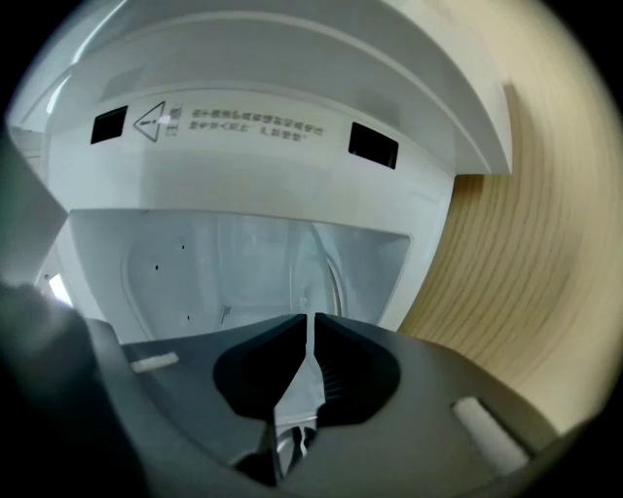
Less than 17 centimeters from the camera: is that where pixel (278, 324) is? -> Yes.
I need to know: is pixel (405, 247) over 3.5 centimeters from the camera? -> Yes.
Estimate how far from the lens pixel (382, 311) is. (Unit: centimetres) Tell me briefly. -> Somewhere near 8.0 centimeters.
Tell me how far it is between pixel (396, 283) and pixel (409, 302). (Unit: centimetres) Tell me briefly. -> Around 2.6 centimeters, point to point.
